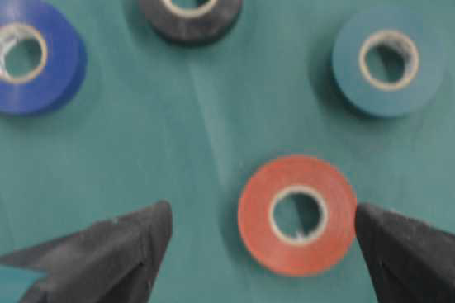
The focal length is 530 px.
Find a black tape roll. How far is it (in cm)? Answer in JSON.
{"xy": [201, 25], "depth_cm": 33.0}
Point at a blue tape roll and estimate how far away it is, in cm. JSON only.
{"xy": [391, 26], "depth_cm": 33.6}
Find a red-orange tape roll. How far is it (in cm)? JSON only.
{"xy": [301, 256], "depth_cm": 32.1}
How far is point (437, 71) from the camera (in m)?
0.335
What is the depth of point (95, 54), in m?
0.345
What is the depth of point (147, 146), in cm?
34.3
